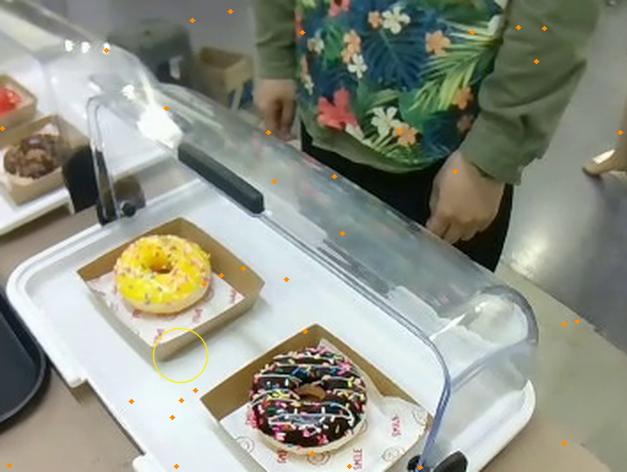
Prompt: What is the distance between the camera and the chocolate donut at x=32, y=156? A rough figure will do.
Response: 776 mm.

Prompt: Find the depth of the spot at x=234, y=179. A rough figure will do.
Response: 427 mm.

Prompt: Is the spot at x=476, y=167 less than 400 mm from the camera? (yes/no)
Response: No.

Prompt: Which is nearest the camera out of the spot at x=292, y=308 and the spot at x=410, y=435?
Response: The spot at x=410, y=435.

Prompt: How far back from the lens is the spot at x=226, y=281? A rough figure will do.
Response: 627 mm.

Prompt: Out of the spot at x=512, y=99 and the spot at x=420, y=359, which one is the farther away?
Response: The spot at x=512, y=99.

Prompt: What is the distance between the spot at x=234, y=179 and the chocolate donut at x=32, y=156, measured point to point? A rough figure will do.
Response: 473 mm.

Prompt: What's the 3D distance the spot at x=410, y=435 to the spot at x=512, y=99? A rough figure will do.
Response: 397 mm.

